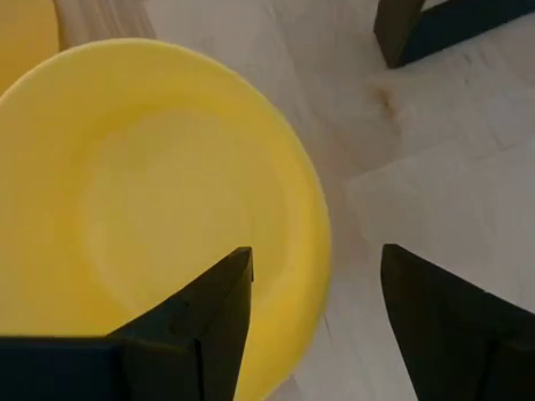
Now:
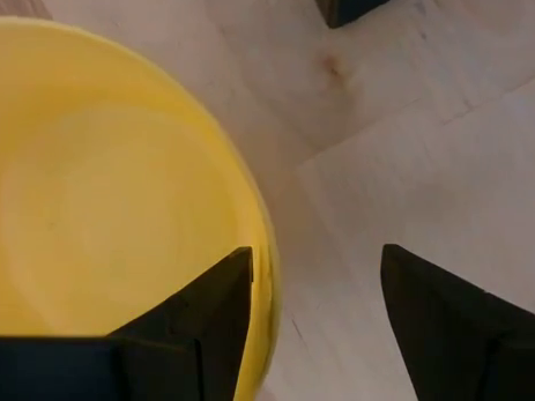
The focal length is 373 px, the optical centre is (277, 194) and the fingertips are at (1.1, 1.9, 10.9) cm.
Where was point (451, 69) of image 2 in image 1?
[488, 113]
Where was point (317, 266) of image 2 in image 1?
[352, 271]
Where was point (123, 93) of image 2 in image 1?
[208, 101]
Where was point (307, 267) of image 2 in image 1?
[344, 271]
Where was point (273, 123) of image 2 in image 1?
[328, 141]
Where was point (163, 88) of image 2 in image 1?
[242, 101]
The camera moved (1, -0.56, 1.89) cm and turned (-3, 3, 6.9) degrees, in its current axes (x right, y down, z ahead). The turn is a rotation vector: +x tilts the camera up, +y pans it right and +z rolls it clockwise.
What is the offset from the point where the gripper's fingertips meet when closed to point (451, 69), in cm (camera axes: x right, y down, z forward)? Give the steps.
Same point in image 1: (488, 113)
Lens distortion: small
With the camera's turn undone = (488, 113) rotated by (3, -3, -6.9) degrees = (454, 71)
Disparity in x = 454 − 451 = 3 px, too small to triangulate
Depth ≈ 11.0 cm
Right of the camera = (x − centre x) × depth ÷ focal length = (451 − 277) × 11.0 ÷ 373 = 5.1 cm
Down from the camera = (y − centre y) × depth ÷ focal length = (69 − 194) × 11.0 ÷ 373 = -3.7 cm
From the fingertips = (right, down, depth) − fingertips = (5.1, -3.7, 11.0) − (1.1, 1.9, 10.9) = (4.0, -5.6, 0.1) cm
Between the fingers? no
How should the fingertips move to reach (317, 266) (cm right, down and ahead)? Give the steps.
Same point in image 1: (352, 271)
Lens distortion: small
With the camera's turn undone = (352, 271) rotated by (3, -3, -6.9) degrees = (339, 242)
Disparity in y = 242 − 266 = -24 px
Pixels from centre = 242 − 194 = 48 px
Depth = (focal length × move down − pixels from centre × move ahead) ÷ disparity = (373 × (-0.56) − 48 × 1.89) ÷ (-24) = (-208.88 − 90.72) ÷ (-24) = -299.6 ÷ (-24) = 12.5 cm
Right of the camera = (x − centre x) × depth ÷ focal length = (317 − 277) × 12.5 ÷ 373 = 1.3 cm
Down from the camera = (y − centre y) × depth ÷ focal length = (266 − 194) × 12.5 ÷ 373 = 2.4 cm
From the fingertips = (right, down, depth) − fingertips = (1.3, 2.4, 12.5) − (1.1, 1.9, 10.9) = (0.2, 0.5, 1.6) cm
Between the fingers? maybe
